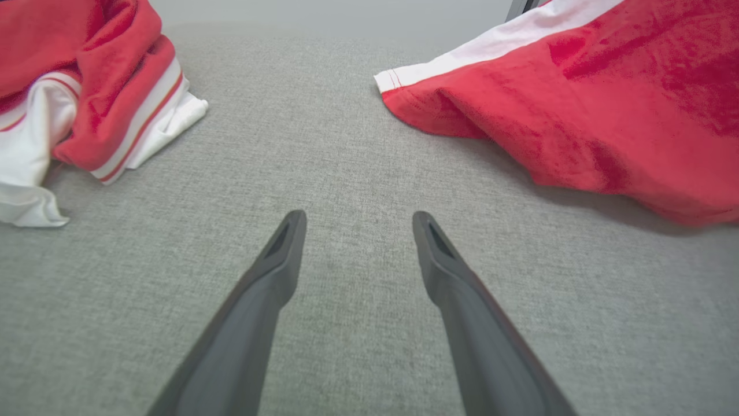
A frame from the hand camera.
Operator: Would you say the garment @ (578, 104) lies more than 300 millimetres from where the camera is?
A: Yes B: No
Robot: B
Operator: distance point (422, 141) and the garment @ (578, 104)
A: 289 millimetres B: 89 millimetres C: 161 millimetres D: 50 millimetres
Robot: B
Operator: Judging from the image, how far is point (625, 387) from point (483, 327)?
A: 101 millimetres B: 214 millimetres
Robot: A
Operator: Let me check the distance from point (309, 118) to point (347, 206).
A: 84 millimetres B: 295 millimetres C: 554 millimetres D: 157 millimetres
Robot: A
